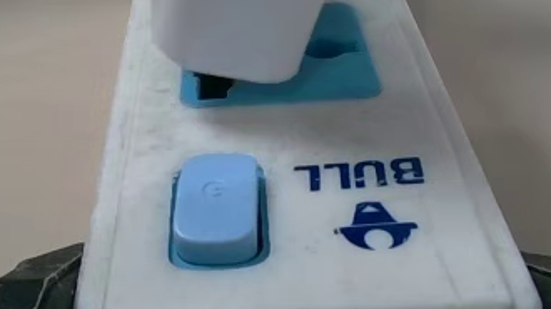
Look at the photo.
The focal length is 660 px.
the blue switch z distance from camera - 82 millimeters.
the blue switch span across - 10 millimeters.
